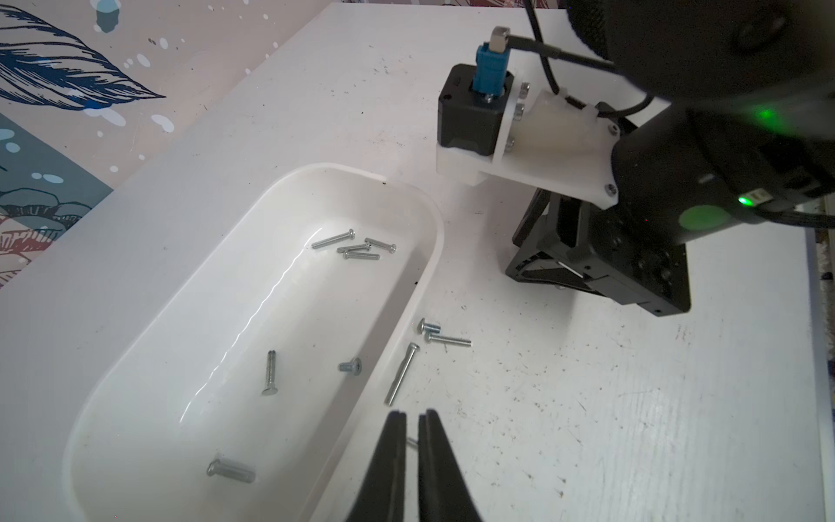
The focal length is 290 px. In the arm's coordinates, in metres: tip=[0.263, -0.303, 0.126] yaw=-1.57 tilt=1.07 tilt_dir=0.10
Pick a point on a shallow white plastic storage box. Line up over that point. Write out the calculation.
Shallow white plastic storage box: pixel (336, 168)
Going straight down, the gripper lands at: (445, 443)
Gap right in the picture ≈ -0.073 m
Gap up in the picture ≈ 0.185 m
Picture right, in the arm's axes = (cos(yaw), sin(yaw)) = (cos(-1.57), sin(-1.57)) = (0.001, -1.000)
Picture up, in the arm's axes = (-sin(yaw), cos(yaw)) = (1.000, 0.001)
Move = gap right × picture right + gap up × picture up = -0.073 × (0.001, -1.000) + 0.185 × (1.000, 0.001) = (0.185, 0.073) m
New position = tip + move = (0.263, -0.303) + (0.185, 0.073) = (0.448, -0.230) m
Length of the move = √(0.185² + 0.073²) = 0.199 m
Lined up already (within 0.02 m)? 0.199 ≥ 0.02, so no
